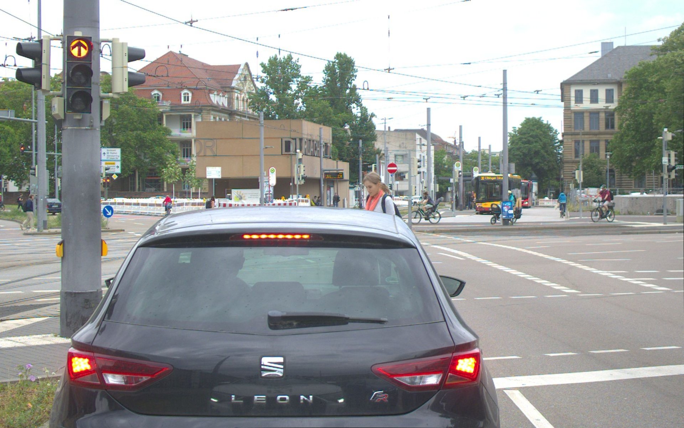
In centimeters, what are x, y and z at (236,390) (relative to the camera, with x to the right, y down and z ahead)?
(-35, 60, 410)

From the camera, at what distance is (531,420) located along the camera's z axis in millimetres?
8386

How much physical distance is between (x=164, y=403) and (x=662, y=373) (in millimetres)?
7529

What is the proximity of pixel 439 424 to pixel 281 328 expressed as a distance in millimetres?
654

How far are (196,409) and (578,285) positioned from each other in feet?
60.7

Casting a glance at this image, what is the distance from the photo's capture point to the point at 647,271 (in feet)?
84.4

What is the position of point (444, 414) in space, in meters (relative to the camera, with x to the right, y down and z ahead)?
(0.38, 0.73, 4.39)

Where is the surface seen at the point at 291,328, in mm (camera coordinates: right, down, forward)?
(-167, 409, 4245)

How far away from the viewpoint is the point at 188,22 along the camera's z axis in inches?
1083

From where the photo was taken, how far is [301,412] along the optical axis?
419cm

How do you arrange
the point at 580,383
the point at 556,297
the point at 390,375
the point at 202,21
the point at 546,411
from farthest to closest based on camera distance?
the point at 202,21, the point at 556,297, the point at 580,383, the point at 546,411, the point at 390,375

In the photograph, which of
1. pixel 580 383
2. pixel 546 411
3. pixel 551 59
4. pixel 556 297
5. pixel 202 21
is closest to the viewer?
pixel 546 411

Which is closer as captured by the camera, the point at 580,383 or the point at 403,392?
the point at 403,392

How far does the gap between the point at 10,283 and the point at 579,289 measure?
1027 centimetres

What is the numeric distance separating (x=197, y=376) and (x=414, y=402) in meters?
0.76

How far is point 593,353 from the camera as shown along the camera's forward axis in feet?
40.7

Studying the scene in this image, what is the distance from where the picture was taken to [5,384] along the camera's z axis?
909 cm

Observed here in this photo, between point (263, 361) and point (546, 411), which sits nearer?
point (263, 361)

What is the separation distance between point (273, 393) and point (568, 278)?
2020 cm

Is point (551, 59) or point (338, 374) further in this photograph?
point (551, 59)

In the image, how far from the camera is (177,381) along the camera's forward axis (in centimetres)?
421

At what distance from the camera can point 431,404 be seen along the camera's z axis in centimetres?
436

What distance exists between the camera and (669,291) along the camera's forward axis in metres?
21.2
